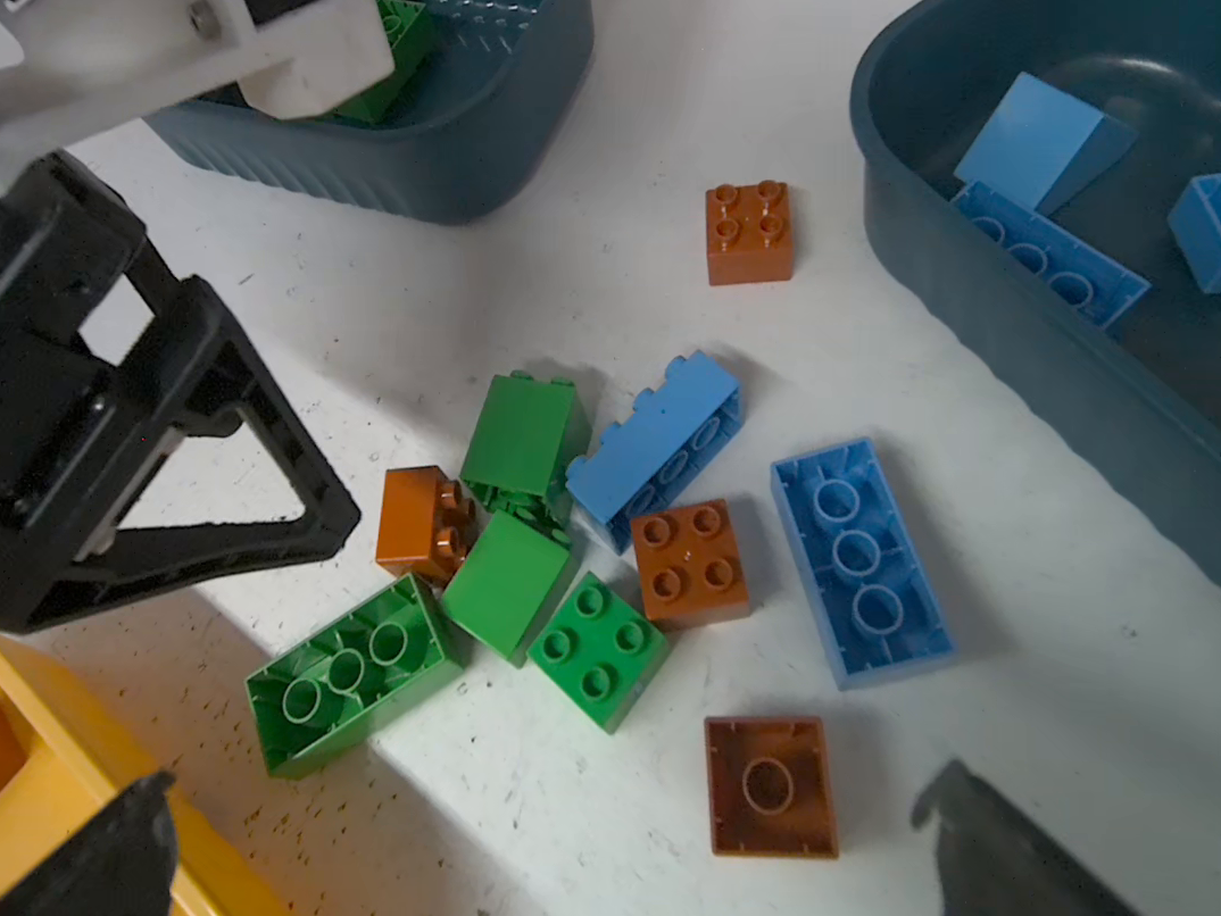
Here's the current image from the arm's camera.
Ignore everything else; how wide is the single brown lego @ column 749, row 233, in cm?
3 cm.

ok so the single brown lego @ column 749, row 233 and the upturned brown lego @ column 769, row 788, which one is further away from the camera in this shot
The single brown lego.

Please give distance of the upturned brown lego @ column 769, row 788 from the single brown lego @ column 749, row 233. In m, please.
0.18 m.

